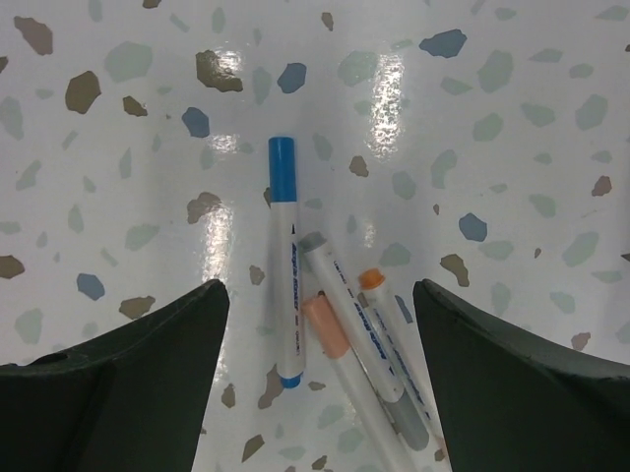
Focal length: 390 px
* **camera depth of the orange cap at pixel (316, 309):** 19.0cm
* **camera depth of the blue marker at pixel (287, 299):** 19.0cm
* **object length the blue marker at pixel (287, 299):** 12.2cm
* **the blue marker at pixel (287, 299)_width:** 1.3cm
